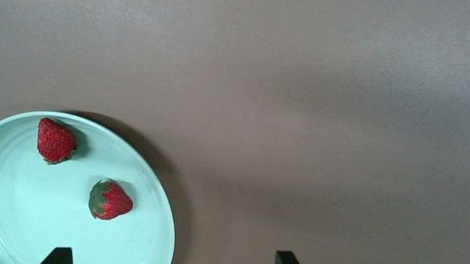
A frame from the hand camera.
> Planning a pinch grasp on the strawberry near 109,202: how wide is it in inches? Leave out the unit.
1.2
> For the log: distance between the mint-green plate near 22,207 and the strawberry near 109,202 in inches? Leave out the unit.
4.1
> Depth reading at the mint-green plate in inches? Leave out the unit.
12.6
